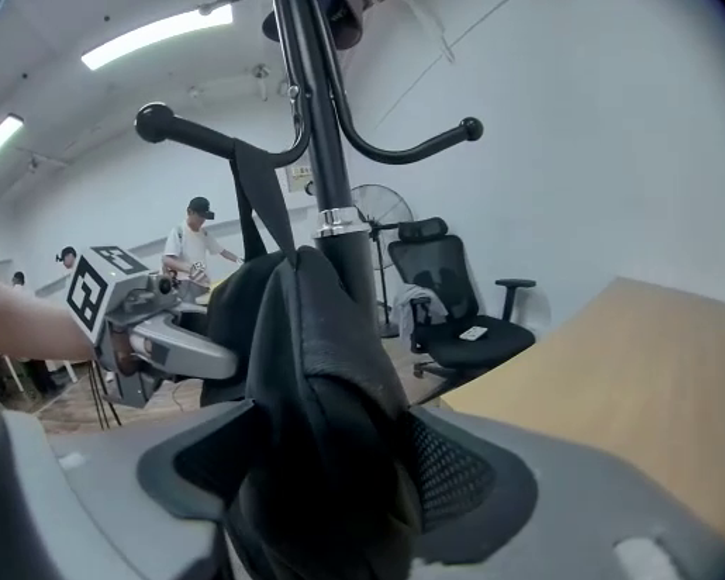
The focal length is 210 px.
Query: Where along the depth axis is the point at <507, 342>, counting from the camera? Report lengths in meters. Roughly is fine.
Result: 0.85 m.
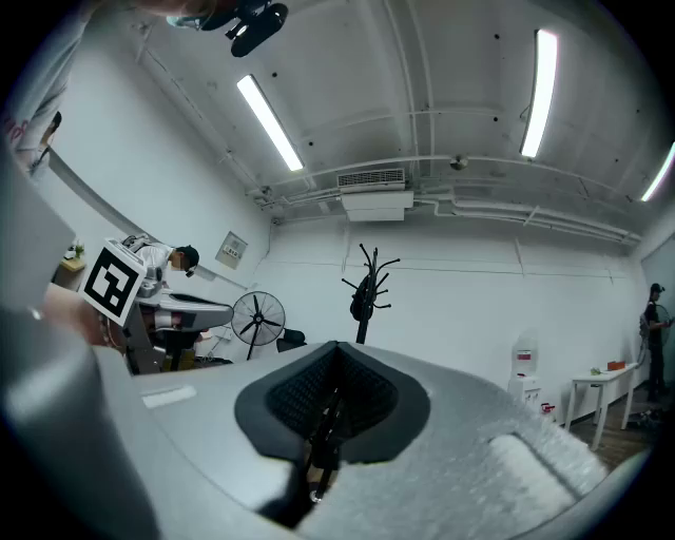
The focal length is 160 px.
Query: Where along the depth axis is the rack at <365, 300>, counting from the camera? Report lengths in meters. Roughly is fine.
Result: 0.90 m.
